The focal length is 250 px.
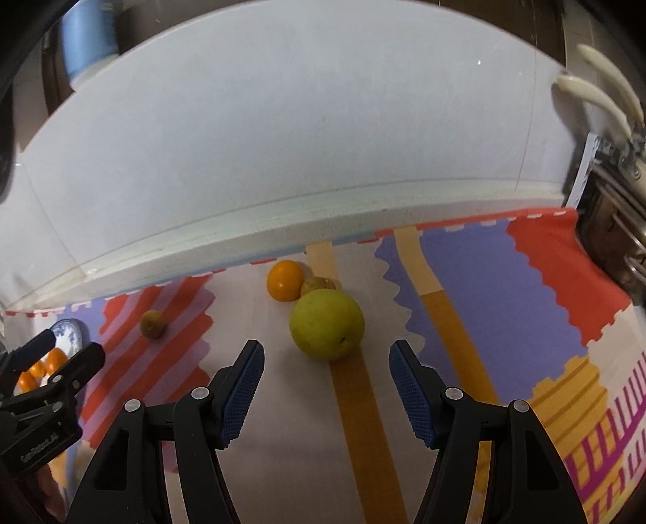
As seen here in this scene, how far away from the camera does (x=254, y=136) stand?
0.171 m

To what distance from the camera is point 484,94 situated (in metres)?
0.153

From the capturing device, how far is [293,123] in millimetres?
169

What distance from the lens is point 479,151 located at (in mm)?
203

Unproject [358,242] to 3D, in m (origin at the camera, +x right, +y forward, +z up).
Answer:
(0.031, 0.240, 0.034)

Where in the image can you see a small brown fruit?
(317, 284)

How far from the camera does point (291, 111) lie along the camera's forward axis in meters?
0.161

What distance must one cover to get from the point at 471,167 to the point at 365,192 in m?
0.126

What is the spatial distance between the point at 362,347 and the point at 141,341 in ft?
0.707

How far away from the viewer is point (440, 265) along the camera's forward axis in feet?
0.733

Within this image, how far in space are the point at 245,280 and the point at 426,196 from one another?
20.0 cm

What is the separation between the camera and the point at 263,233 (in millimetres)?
224

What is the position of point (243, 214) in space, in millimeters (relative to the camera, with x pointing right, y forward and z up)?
(-78, 220, 59)

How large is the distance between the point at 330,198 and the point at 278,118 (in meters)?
0.089

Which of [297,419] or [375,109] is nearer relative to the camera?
[297,419]

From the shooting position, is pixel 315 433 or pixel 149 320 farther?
pixel 149 320

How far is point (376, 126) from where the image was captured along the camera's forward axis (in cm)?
18.0

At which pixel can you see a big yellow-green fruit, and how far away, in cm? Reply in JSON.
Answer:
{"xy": [326, 324], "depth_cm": 15.0}

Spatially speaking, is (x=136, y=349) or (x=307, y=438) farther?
(x=136, y=349)
